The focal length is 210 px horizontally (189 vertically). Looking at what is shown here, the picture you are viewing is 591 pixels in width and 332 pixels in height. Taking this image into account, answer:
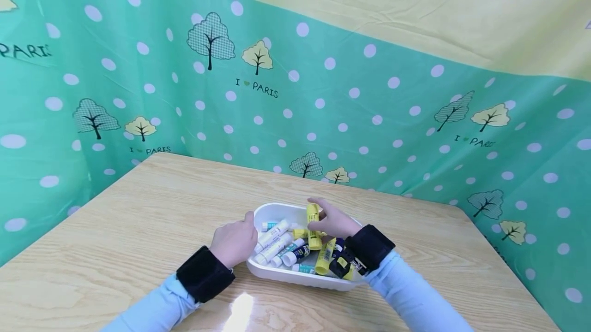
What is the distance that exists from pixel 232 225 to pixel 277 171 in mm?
315

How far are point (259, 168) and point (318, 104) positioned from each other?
0.28 metres

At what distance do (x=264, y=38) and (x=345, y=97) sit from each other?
0.24 metres

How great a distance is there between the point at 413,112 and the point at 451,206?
1.332 ft

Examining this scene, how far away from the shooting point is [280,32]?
0.48 meters

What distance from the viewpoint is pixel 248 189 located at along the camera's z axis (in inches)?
23.30

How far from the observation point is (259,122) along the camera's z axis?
0.60 m

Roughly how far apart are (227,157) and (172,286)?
43.5cm

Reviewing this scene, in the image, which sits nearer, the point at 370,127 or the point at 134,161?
the point at 370,127

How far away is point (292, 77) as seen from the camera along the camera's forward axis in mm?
509

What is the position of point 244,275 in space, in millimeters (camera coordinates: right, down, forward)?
(-100, 223, 396)

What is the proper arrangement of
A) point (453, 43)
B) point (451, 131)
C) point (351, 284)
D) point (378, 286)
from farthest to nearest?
1. point (451, 131)
2. point (453, 43)
3. point (351, 284)
4. point (378, 286)

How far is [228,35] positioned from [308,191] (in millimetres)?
471

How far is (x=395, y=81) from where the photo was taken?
49.9 centimetres

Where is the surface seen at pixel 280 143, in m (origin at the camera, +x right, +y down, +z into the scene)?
(-0.053, -0.073, 0.623)

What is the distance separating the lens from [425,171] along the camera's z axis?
2.128 feet

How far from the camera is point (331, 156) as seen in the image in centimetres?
64.0

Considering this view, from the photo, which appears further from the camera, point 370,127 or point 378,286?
point 370,127

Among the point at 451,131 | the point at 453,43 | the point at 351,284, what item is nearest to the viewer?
the point at 351,284

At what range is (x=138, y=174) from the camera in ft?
1.83

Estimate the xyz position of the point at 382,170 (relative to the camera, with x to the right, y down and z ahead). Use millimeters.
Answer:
(255, 15, 655)

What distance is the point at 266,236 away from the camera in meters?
0.43

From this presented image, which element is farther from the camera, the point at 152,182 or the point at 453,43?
the point at 152,182
